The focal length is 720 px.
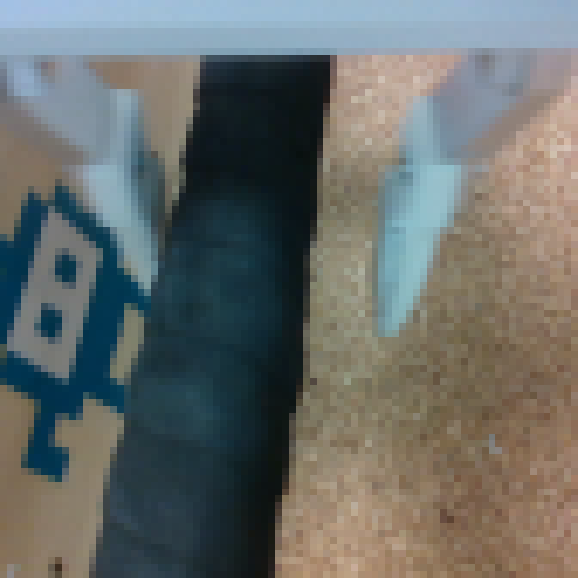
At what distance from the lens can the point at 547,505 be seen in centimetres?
22.8

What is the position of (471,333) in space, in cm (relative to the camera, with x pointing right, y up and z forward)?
(6.3, -1.6, 25.9)

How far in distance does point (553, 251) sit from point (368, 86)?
111 millimetres

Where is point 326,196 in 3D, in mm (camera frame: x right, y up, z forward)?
(13, 39, 299)

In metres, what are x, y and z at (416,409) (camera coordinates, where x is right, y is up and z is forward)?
(0.042, -0.042, 0.254)

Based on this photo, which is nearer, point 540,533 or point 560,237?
point 540,533

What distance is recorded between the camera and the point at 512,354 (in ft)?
0.827

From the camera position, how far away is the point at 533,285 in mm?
261

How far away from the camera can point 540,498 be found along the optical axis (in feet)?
0.754

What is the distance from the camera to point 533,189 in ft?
0.906

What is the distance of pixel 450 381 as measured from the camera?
10.02 inches

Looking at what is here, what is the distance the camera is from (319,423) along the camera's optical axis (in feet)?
0.858

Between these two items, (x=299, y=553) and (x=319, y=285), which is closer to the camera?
(x=299, y=553)

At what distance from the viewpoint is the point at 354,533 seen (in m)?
0.242

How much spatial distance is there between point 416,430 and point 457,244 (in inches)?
2.88

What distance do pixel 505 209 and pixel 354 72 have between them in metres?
0.098

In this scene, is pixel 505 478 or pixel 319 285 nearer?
pixel 505 478

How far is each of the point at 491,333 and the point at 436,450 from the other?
4.6 cm

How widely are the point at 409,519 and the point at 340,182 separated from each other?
0.136 m

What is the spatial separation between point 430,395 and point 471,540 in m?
0.049

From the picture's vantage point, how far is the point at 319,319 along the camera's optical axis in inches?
10.95
